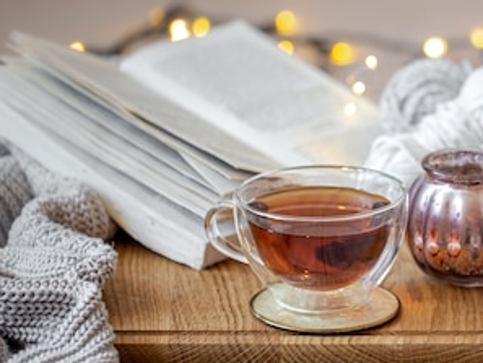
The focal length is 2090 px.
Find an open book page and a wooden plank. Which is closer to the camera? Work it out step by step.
Open book page: at (142, 101), depth ~ 148.0 cm
Wooden plank: at (397, 349), depth ~ 128.0 cm
Comparison: 128.0 < 148.0
Closer: wooden plank
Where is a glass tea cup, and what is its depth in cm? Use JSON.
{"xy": [316, 244], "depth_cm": 128.9}
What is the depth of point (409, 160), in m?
1.43
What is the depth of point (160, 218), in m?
1.40
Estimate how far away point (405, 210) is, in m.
1.34
